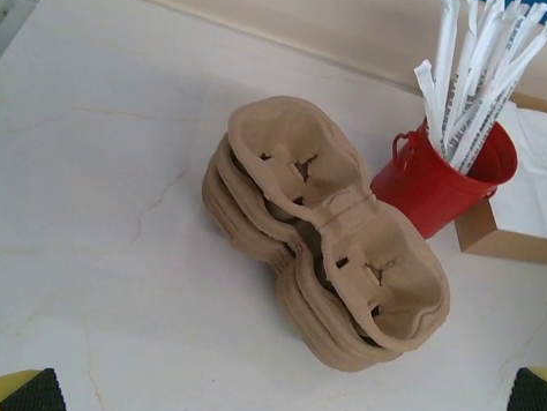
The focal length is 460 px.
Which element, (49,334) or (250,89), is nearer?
(49,334)

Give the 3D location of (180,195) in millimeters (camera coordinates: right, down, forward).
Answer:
(-88, -9, 432)

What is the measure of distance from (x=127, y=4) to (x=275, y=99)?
293 millimetres

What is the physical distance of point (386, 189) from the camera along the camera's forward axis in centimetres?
46.6

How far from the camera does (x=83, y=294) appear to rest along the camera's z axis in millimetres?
362

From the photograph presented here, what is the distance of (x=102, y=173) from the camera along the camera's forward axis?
16.54 inches

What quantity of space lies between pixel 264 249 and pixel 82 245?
15.6 cm

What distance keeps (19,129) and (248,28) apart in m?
0.304

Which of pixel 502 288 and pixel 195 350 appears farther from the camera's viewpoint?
pixel 502 288

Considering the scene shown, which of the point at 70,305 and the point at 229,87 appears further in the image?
the point at 229,87

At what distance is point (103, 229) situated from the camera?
1.291 ft

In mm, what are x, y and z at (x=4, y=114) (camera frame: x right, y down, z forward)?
(-251, -84, 423)

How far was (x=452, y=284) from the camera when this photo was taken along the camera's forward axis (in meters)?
0.469

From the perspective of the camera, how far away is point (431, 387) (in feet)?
1.328

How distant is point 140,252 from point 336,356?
0.187 metres

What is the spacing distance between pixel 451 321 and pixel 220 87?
1.151 feet

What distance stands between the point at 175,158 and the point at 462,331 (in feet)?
1.088

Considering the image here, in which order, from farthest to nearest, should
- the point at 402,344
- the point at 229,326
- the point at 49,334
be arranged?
1. the point at 229,326
2. the point at 49,334
3. the point at 402,344

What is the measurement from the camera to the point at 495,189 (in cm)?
42.4

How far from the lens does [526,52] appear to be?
39.2 cm

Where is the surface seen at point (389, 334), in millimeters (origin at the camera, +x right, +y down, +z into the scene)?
(83, 92, 321)

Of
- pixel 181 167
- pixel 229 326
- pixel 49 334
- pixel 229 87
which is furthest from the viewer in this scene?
pixel 229 87

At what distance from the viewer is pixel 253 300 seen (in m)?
0.399
